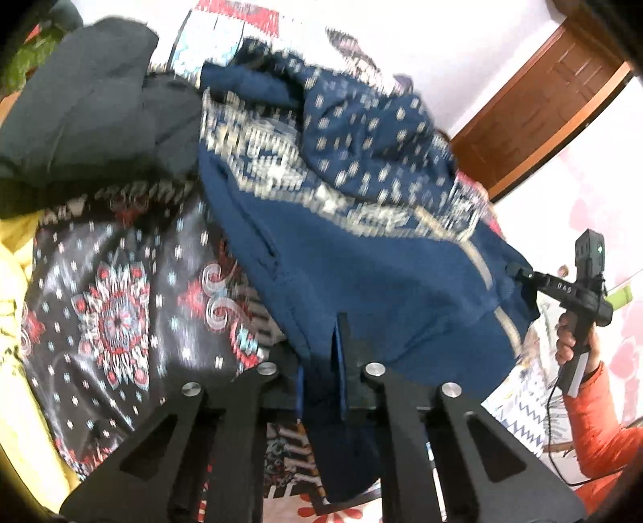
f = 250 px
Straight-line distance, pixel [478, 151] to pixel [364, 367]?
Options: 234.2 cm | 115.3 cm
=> 234.2 cm
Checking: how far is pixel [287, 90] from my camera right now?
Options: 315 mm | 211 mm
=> 211 mm
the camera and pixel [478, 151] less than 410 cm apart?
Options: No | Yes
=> Yes
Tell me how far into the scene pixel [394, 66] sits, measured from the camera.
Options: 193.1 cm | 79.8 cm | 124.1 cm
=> 124.1 cm
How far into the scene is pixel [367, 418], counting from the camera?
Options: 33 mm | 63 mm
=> 63 mm
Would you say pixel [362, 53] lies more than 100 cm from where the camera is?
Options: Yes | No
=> No
